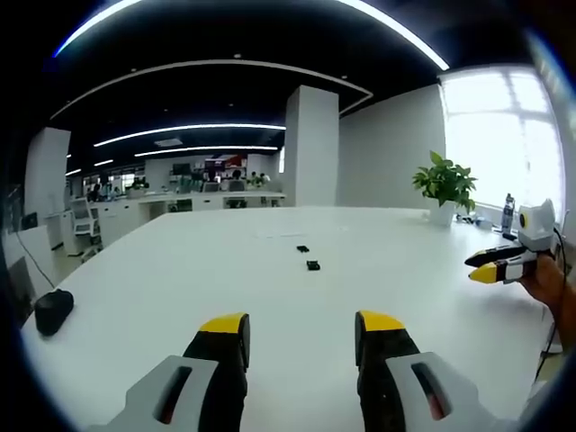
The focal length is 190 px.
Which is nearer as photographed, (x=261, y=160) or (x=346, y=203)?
(x=346, y=203)

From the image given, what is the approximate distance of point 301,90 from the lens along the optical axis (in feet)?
8.15

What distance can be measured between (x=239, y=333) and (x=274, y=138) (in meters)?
5.60

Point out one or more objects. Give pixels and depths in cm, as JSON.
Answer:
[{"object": "green plant", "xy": [445, 180], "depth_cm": 68.6}, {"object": "table", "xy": [180, 270], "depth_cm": 24.4}]

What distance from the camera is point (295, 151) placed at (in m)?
2.69

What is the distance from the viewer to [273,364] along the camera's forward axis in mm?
116

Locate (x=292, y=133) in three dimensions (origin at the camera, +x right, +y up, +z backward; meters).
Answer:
(-0.045, 1.428, -2.746)

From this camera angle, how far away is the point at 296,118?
2.64 m

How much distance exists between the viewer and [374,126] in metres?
2.90

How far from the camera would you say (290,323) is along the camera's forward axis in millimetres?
165

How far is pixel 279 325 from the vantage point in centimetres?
16.2

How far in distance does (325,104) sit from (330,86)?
410mm

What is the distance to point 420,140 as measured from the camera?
2.08 meters

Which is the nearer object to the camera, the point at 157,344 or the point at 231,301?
the point at 157,344

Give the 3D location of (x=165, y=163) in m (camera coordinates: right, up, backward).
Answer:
(-3.839, 1.807, -4.421)

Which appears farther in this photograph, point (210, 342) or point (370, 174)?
point (370, 174)

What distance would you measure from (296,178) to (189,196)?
149.8 centimetres

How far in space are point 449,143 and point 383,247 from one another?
8.001 feet
